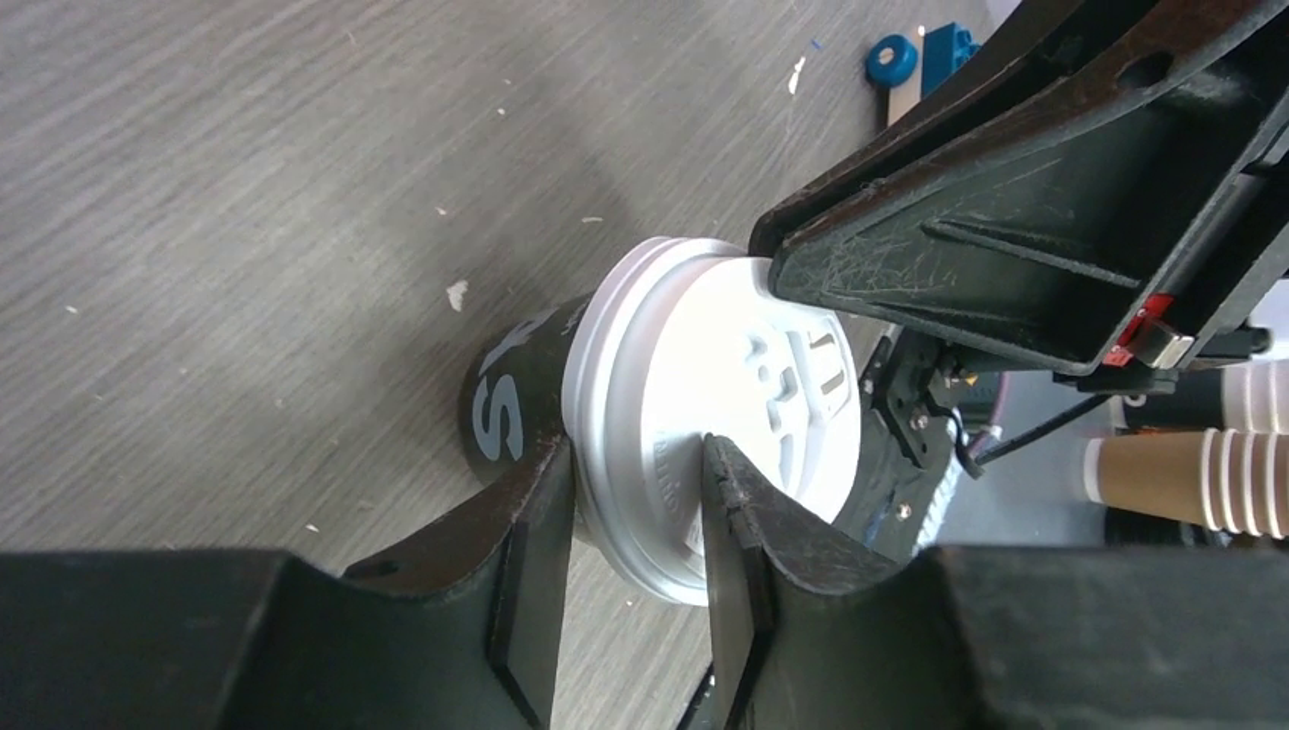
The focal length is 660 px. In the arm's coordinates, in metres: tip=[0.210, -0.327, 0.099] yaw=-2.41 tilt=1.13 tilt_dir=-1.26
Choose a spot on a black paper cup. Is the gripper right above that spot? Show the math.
Black paper cup: pixel (508, 406)
Where the gripper would land: (498, 444)
Gap right in the picture ≈ -0.003 m
Gap up in the picture ≈ 0.010 m
Picture right, in the arm's axes = (cos(yaw), sin(yaw)) = (cos(-2.41), sin(-2.41)) = (-0.744, -0.668)
Picture up, in the arm's axes = (-sin(yaw), cos(yaw)) = (0.668, -0.744)
Move = gap right × picture right + gap up × picture up = -0.003 × (-0.744, -0.668) + 0.010 × (0.668, -0.744) = (0.009, -0.005) m
Goal = tip + move = (0.210, -0.327) + (0.009, -0.005) = (0.219, -0.332) m
Length of the move = √(0.009² + (-0.005)²) = 0.010 m
Lined up (within 0.02 m)? 0.010 < 0.02, so yes
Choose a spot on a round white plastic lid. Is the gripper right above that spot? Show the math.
Round white plastic lid: pixel (704, 358)
Where the gripper would land: (498, 444)
Gap right in the picture ≈ 0.003 m
Gap up in the picture ≈ 0.019 m
Picture right, in the arm's axes = (cos(yaw), sin(yaw)) = (cos(-2.41), sin(-2.41)) = (-0.744, -0.668)
Picture up, in the arm's axes = (-sin(yaw), cos(yaw)) = (0.668, -0.744)
Move = gap right × picture right + gap up × picture up = 0.003 × (-0.744, -0.668) + 0.019 × (0.668, -0.744) = (0.010, -0.016) m
Goal = tip + move = (0.210, -0.327) + (0.010, -0.016) = (0.220, -0.343) m
Length of the move = √(0.010² + (-0.016)²) = 0.019 m
Lined up (within 0.02 m)? 0.019 < 0.02, so yes
